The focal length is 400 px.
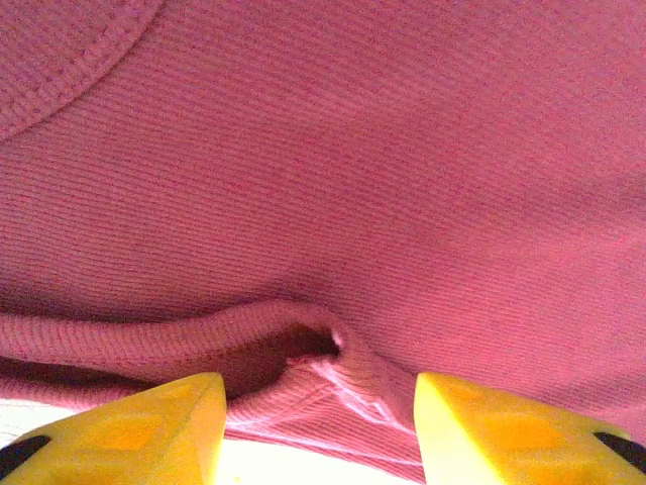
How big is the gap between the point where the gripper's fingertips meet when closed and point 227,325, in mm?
33

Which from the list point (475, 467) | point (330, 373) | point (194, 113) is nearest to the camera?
point (475, 467)

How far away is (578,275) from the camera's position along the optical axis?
0.393 ft

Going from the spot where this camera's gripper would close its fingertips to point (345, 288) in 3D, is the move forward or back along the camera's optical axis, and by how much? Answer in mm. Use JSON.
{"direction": "forward", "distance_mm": 20}

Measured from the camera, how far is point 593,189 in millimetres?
104

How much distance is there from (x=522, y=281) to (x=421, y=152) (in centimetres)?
5.6

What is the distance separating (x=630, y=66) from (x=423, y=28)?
0.163 feet

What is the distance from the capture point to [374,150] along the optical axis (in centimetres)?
9.3

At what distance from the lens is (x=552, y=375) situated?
14.4cm

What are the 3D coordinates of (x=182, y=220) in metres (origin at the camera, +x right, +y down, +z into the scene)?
(-0.033, -0.006, 0.096)

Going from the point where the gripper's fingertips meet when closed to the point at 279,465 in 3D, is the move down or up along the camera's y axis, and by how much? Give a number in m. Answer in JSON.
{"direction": "down", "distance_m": 0.052}

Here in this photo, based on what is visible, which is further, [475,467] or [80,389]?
[80,389]

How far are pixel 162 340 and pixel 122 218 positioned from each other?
36 mm

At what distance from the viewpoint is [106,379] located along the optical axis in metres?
0.117

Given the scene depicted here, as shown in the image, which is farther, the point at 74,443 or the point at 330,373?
the point at 330,373

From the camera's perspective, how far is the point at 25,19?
0.235ft

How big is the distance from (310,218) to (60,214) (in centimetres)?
5.9

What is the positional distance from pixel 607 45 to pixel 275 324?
0.103 metres

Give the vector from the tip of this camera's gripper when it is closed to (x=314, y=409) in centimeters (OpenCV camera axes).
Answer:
(-0.2, 1.6, 3.0)

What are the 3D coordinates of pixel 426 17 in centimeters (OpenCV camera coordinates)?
(2.2, -4.5, 7.9)

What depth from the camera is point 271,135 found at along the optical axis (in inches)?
3.45

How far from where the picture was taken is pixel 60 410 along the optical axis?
124 mm

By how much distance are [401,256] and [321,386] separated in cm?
4.5

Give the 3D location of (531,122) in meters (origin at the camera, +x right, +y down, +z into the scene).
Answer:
(0.051, -0.029, 0.093)

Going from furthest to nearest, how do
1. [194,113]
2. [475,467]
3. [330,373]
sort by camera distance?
[330,373], [194,113], [475,467]

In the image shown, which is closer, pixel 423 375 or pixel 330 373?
pixel 423 375

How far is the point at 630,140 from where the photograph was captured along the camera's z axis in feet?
0.321
